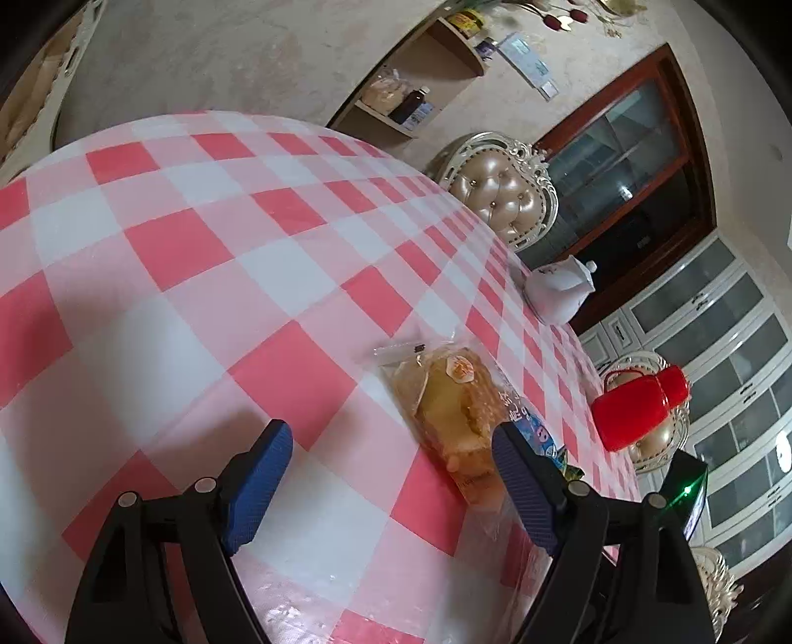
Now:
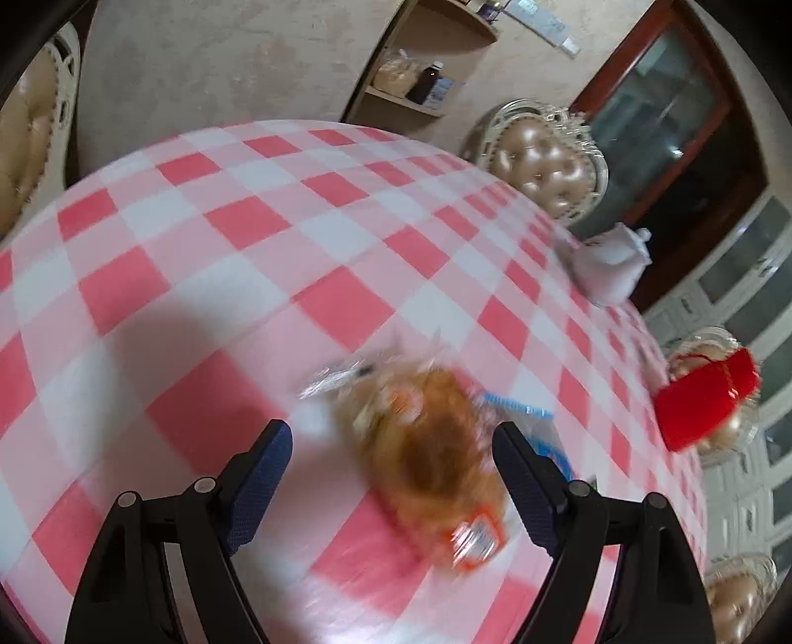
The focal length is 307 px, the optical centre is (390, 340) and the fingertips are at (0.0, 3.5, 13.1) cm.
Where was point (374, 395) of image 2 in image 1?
[429, 366]
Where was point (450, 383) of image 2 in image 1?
[478, 362]
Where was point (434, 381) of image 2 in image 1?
[470, 359]
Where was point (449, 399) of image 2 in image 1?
[481, 372]
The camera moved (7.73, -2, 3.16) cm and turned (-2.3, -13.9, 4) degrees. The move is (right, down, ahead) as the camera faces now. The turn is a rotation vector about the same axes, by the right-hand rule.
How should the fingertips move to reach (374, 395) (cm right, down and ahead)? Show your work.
Match in image 1: (429, 366)
Lens distortion: small
With the camera's turn undone = (429, 366) rotated by (2.3, 13.9, -4) degrees = (510, 349)
Disparity in x = 510 - 374 = 136 px
Pixels from centre = 510 - 390 = 120 px
Depth = (focal length * move right - pixels from centre * move ahead) / disparity = (307 * 7.73 - 120 * 3.16) / 136 = (2373.11 - 379.2) / 136 = 1993.91 / 136 = 14.7 cm
Right of the camera = (x - centre x) * depth / focal length = (374 - 390) * 14.7 / 307 = -0.8 cm
Down from the camera = (y - centre y) * depth / focal length = (395 - 340) * 14.7 / 307 = 2.6 cm
Offset = (right, down, depth) - fingertips = (-0.8, 2.6, 14.7) - (0.0, 3.5, 13.1) = (-0.8, -0.9, 1.6) cm
Is that point where the fingertips would close? no
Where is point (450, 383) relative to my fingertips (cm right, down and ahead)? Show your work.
Match in image 1: (478, 362)
Lens distortion: small
With the camera's turn undone = (478, 362) rotated by (2.3, 13.9, -4) degrees = (567, 342)
Disparity in x = 567 - 450 = 117 px
Pixels from centre = 567 - 390 = 177 px
Depth = (focal length * move right - pixels from centre * move ahead) / disparity = (307 * 7.73 - 177 * 3.16) / 117 = (2373.11 - 559.32) / 117 = 1813.79 / 117 = 15.5 cm
Right of the camera = (x - centre x) * depth / focal length = (450 - 390) * 15.5 / 307 = 3.0 cm
Down from the camera = (y - centre y) * depth / focal length = (383 - 340) * 15.5 / 307 = 2.2 cm
Offset = (right, down, depth) - fingertips = (3.0, 2.2, 15.5) - (0.0, 3.5, 13.1) = (3.0, -1.3, 2.4) cm
Is that point where the fingertips would close? no
